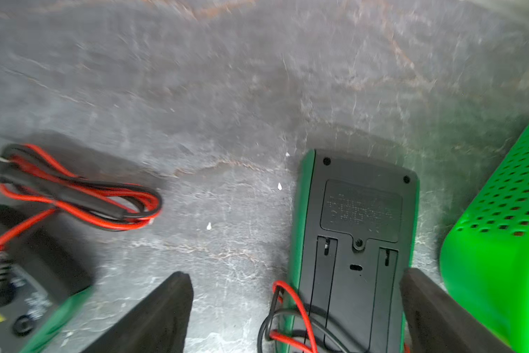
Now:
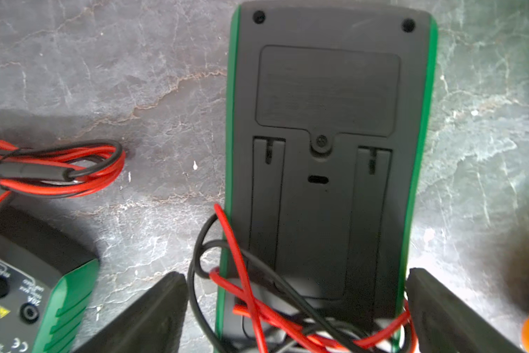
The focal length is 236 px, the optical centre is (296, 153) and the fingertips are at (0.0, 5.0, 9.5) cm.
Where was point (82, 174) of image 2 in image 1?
[132, 217]
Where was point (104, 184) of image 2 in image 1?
[139, 226]
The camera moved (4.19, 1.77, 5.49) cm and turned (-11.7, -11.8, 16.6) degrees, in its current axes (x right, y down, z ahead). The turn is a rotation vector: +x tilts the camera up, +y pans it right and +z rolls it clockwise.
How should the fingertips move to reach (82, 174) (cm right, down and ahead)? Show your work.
In image 1: (132, 217)
Lens distortion: small
Without the rotation = (132, 217) rotated by (11.7, 11.8, -16.6) degrees = (215, 195)
Disparity in x = 215 - 82 = 133 px
Pixels from centre = 215 - 296 = -81 px
Depth = (focal length * move right - pixels from centre * move ahead) / disparity = (236 * 4.19 - (-81) * 5.49) / 133 = (988.84 - (-444.69)) / 133 = 1433.53 / 133 = 10.8 cm
Right of the camera = (x - centre x) * depth / focal length = (82 - 296) * 10.8 / 236 = -9.8 cm
Down from the camera = (y - centre y) * depth / focal length = (174 - 153) * 10.8 / 236 = 1.0 cm
From the fingertips = (right, down, depth) - fingertips = (-9.8, 1.0, 10.8) - (0.0, 5.0, 9.5) = (-9.8, -4.0, 1.3) cm
If I closed now, would that point be between the fingertips? no
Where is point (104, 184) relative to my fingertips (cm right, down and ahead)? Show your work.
In image 1: (139, 226)
Lens distortion: small
Without the rotation = (139, 226) rotated by (11.7, 11.8, -16.6) degrees = (223, 201)
Disparity in x = 223 - 104 = 119 px
Pixels from centre = 223 - 296 = -73 px
Depth = (focal length * move right - pixels from centre * move ahead) / disparity = (236 * 4.19 - (-73) * 5.49) / 119 = (988.84 - (-400.77)) / 119 = 1389.61 / 119 = 11.7 cm
Right of the camera = (x - centre x) * depth / focal length = (104 - 296) * 11.7 / 236 = -9.5 cm
Down from the camera = (y - centre y) * depth / focal length = (184 - 153) * 11.7 / 236 = 1.5 cm
From the fingertips = (right, down, depth) - fingertips = (-9.5, 1.5, 11.7) - (0.0, 5.0, 9.5) = (-9.5, -3.5, 2.2) cm
If I closed now, would that point be between the fingertips? no
